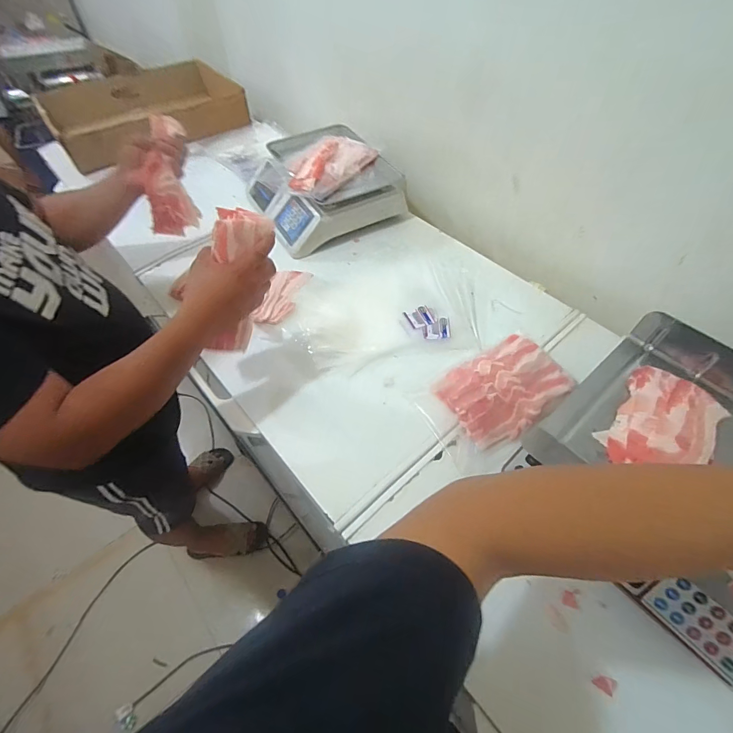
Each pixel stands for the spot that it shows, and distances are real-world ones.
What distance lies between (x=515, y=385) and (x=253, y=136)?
3.865 feet

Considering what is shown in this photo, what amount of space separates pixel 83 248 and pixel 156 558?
1144 mm

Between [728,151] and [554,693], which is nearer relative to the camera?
[554,693]

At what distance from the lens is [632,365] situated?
59.4 cm

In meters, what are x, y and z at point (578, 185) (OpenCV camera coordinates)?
(0.419, -0.358, 0.761)

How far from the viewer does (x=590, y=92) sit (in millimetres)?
685

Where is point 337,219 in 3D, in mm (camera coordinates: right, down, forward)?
(-67, -340, 891)

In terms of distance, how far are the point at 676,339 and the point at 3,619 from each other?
6.824 feet

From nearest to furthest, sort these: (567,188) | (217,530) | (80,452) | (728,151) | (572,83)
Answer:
1. (80,452)
2. (728,151)
3. (572,83)
4. (567,188)
5. (217,530)

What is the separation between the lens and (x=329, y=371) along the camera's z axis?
2.344ft

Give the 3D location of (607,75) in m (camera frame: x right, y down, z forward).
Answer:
(0.411, -0.498, 0.656)

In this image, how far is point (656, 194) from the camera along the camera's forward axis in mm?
673

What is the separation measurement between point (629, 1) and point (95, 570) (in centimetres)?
207.1

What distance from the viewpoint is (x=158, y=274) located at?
0.910 m

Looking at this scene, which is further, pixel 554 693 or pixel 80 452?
pixel 80 452

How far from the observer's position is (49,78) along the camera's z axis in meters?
1.642

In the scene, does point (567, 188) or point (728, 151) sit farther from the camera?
point (567, 188)

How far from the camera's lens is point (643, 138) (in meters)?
0.659

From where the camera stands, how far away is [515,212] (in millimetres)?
892

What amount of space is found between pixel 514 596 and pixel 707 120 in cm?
76.4

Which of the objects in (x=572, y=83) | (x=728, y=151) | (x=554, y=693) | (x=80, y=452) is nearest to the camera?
(x=554, y=693)

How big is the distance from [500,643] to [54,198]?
1.113m

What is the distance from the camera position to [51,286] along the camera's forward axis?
59.4cm
